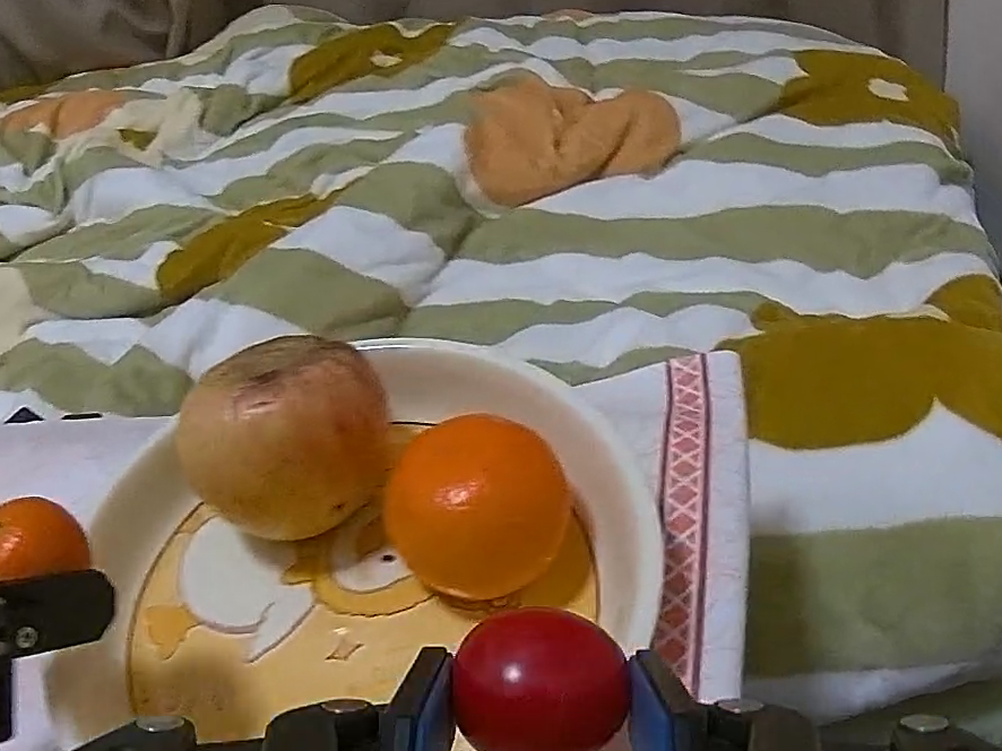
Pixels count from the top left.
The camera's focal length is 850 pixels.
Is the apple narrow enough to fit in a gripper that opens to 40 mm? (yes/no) no
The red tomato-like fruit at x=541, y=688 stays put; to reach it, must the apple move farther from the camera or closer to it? closer
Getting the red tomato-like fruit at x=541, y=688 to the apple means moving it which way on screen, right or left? left
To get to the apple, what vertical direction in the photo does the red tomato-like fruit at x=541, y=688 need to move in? up
